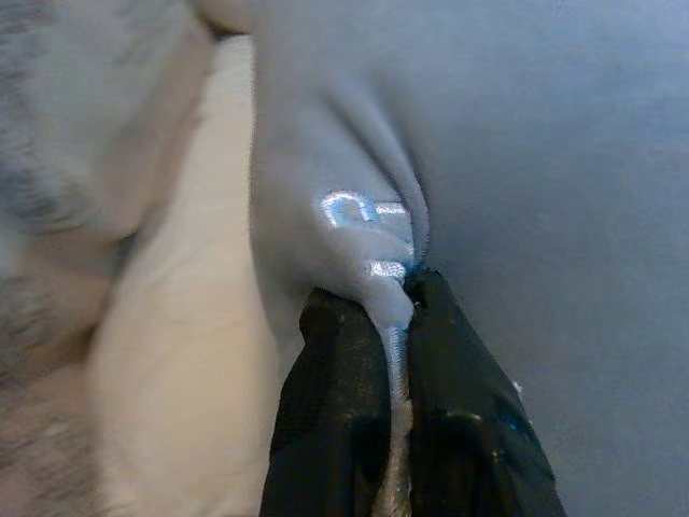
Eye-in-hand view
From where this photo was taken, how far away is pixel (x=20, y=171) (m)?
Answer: 0.331
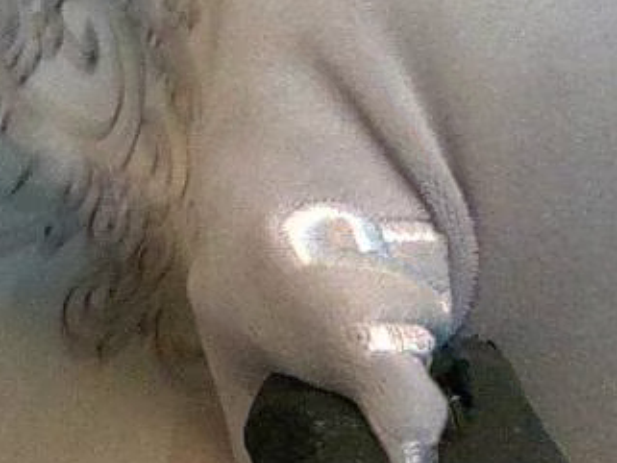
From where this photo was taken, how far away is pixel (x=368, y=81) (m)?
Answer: 0.099
